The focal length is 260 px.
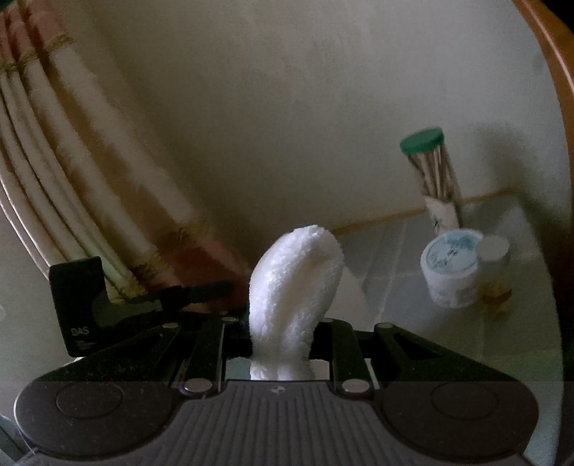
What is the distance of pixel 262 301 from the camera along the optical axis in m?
0.090

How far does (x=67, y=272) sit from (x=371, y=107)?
49.5cm

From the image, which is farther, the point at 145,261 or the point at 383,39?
the point at 145,261

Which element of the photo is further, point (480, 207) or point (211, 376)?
point (480, 207)

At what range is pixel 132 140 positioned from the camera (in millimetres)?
518

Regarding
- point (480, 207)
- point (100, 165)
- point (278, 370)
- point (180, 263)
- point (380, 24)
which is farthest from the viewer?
point (180, 263)

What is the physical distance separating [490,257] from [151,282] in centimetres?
61.0

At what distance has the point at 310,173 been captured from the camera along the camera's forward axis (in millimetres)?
577

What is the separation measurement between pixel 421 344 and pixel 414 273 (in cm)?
34.7

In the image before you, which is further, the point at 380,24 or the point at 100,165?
the point at 100,165

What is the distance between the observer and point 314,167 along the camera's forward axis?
56.4cm

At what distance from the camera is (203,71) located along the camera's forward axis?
51.6 cm

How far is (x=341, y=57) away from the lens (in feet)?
1.263

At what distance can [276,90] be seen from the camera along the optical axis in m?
0.484

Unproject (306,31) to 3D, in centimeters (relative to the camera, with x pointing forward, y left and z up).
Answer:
(37.6, -4.9, 38.1)

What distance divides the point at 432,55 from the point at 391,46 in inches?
2.73

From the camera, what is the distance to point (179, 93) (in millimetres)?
584

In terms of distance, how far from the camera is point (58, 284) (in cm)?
14.1

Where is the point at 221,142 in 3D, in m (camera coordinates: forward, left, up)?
(0.631, 0.144, 0.249)

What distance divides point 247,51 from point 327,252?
21.04 inches

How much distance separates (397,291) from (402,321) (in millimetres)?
57

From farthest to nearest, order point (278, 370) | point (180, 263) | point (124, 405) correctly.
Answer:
point (180, 263)
point (278, 370)
point (124, 405)

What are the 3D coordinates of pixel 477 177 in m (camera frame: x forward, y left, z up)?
(0.393, -0.367, 0.121)
